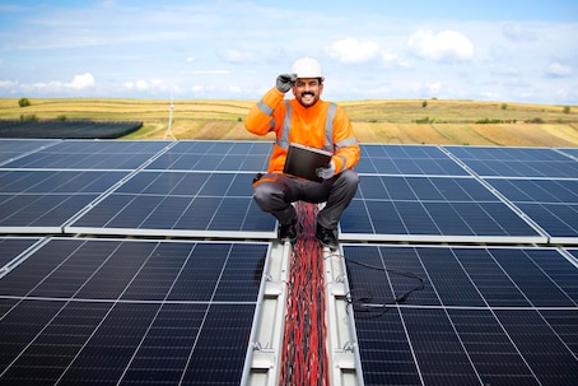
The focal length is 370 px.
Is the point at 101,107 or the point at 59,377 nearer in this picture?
the point at 59,377

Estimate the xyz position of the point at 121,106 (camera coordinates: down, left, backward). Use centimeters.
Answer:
(-925, 1752, -4077)

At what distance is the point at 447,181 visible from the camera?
7.34 meters

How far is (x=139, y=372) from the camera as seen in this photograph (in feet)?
10.7

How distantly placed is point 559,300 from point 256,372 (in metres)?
3.37

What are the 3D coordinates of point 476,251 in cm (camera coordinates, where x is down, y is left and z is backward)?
(81, -259, -482)

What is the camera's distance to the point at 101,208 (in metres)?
6.26

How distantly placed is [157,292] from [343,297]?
207 centimetres

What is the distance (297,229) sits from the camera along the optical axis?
600cm

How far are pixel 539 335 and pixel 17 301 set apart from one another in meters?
5.35

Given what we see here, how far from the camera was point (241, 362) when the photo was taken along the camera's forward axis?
329cm

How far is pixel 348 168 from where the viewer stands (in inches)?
211

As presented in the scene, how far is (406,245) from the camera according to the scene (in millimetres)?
5085

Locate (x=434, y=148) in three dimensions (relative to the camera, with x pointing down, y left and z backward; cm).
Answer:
(-125, -410, -986)

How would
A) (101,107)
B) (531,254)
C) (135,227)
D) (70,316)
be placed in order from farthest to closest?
(101,107) → (135,227) → (531,254) → (70,316)

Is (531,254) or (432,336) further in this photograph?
(531,254)

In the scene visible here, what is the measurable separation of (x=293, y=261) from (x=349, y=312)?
1.34 metres

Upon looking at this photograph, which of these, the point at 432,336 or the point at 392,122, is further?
the point at 392,122

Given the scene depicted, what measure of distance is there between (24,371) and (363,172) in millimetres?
6243

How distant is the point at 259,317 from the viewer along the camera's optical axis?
3878 mm

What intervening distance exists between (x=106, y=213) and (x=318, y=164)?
3495mm

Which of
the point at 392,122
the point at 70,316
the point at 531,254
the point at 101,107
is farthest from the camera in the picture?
the point at 101,107

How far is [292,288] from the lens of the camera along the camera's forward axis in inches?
176
